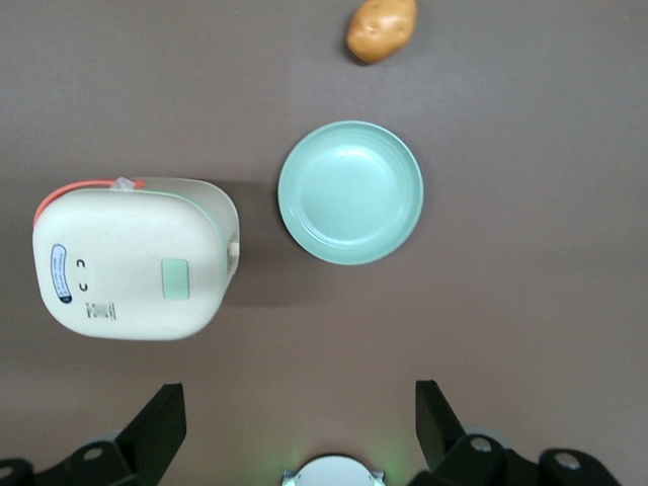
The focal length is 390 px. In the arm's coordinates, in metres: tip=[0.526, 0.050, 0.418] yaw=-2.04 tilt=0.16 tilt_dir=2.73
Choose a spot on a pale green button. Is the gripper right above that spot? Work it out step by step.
Pale green button: at (174, 267)
Going straight down, the gripper lands at: (319, 196)
Error right in the picture ≈ -0.144 m
Error up in the picture ≈ -0.038 m
Picture right, in the arm's axes = (cos(yaw), sin(yaw)) = (cos(-2.04), sin(-2.04)) = (-0.452, -0.892)
Picture up, in the arm's axes = (-sin(yaw), cos(yaw)) = (0.892, -0.452)
Move = error right × picture right + error up × picture up = -0.144 × (-0.452, -0.892) + (-0.038) × (0.892, -0.452) = (0.031, 0.146) m
Target = tip + move = (0.526, 0.050) + (0.031, 0.146) = (0.557, 0.196) m
Distance to move = √(0.031² + 0.146²) = 0.149 m
Lined up (within 0.02 m)? 0.149 ≥ 0.02, so no
